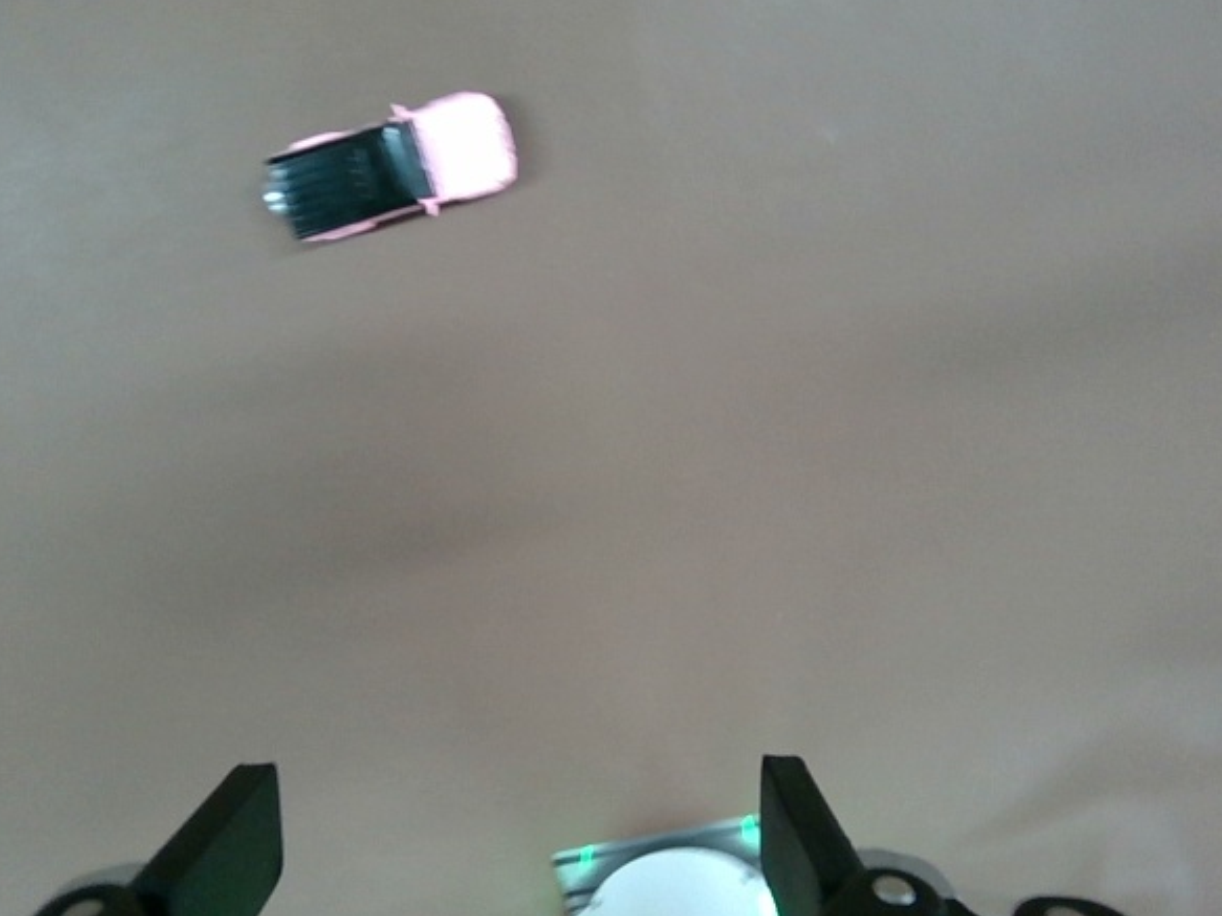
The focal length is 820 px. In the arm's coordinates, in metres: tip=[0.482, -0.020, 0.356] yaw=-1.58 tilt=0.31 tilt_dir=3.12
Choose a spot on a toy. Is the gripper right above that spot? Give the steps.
Toy: pixel (393, 166)
Where the gripper would land: (558, 338)
Offset right in the picture ≈ -0.085 m
Offset up in the picture ≈ 0.103 m
Picture right, in the arm's axes = (cos(yaw), sin(yaw)) = (cos(-1.58), sin(-1.58)) = (-0.009, -1.000)
Picture up, in the arm's axes = (-sin(yaw), cos(yaw)) = (1.000, -0.009)
Move = offset right × picture right + offset up × picture up = -0.085 × (-0.009, -1.000) + 0.103 × (1.000, -0.009) = (0.104, 0.084) m
New position = tip + move = (0.482, -0.020) + (0.104, 0.084) = (0.586, 0.064) m
Distance to move = √(0.104² + 0.084²) = 0.134 m
Lined up (within 0.02 m)? 0.134 ≥ 0.02, so no
